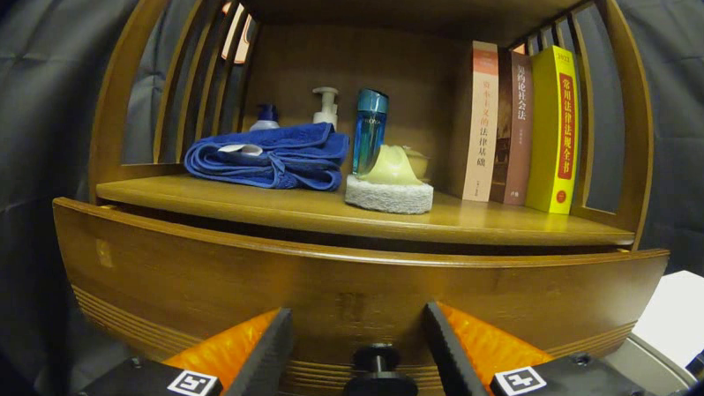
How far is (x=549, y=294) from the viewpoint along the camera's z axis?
15.1 cm

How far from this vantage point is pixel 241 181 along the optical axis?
313 millimetres

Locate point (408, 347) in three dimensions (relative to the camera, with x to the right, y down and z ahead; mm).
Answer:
(34, 103, 149)

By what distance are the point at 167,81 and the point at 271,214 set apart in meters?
0.28

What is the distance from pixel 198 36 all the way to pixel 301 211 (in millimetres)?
361

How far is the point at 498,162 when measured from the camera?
0.41 meters

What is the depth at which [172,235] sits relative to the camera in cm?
14.6

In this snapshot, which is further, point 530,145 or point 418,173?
point 418,173

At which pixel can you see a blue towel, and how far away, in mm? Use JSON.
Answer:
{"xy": [270, 156], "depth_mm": 295}

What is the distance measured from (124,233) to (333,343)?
156 mm

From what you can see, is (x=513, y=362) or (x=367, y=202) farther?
(x=367, y=202)

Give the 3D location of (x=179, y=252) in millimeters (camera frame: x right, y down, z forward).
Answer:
(-102, 37, 147)

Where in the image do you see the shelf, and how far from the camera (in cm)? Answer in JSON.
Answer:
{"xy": [402, 220], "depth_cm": 20.9}

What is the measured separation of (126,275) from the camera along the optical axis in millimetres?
149

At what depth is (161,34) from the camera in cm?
76.4

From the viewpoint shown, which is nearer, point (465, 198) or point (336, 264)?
point (336, 264)

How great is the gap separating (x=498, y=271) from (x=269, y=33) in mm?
656

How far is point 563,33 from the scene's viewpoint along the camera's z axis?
0.31 m

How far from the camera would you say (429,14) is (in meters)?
0.43

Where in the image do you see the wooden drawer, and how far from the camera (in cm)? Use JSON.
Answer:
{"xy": [349, 293], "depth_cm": 14.7}
